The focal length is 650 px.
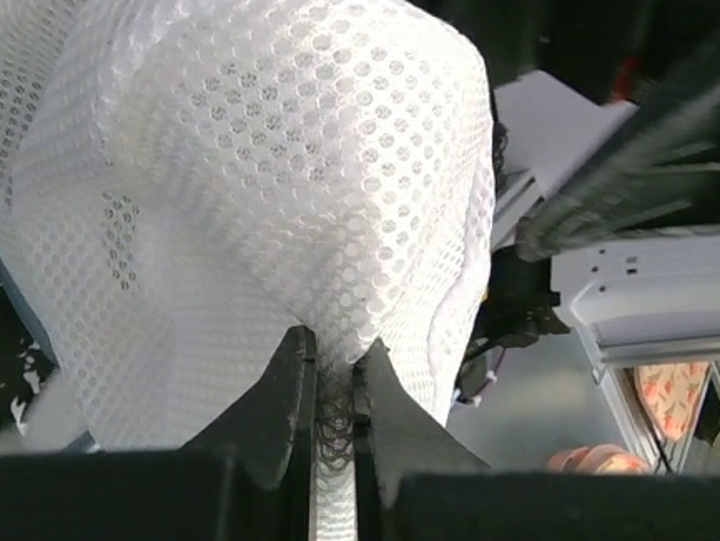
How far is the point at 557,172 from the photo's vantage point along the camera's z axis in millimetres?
884

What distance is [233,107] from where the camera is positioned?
129 millimetres

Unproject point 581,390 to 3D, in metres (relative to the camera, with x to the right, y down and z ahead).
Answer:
(0.300, 0.162, 0.889)

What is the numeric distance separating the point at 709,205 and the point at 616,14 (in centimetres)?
7.9

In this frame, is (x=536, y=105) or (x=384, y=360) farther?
(x=536, y=105)

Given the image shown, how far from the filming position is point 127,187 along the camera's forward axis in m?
0.151

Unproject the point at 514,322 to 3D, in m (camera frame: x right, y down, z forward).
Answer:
(0.141, 0.047, 0.597)

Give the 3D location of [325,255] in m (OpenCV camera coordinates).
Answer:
(-0.007, -0.003, 0.131)

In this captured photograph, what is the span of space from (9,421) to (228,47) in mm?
338

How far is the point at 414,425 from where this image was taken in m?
0.088

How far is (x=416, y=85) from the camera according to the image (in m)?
0.129

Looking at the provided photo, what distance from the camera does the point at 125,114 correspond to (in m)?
0.135

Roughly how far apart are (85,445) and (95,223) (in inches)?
11.52

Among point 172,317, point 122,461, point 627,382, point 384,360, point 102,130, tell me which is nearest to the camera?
point 122,461

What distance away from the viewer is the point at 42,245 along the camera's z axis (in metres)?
0.174

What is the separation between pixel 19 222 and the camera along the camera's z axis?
17.7 cm

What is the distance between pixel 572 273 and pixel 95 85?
1.596 ft

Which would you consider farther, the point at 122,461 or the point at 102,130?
the point at 102,130

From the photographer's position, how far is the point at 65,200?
0.165 metres

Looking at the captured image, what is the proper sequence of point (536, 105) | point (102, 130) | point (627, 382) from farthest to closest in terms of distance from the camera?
point (627, 382)
point (536, 105)
point (102, 130)

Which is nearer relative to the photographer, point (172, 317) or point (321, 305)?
point (321, 305)

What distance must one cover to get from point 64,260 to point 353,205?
0.298 ft

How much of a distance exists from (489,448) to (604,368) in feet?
1.022
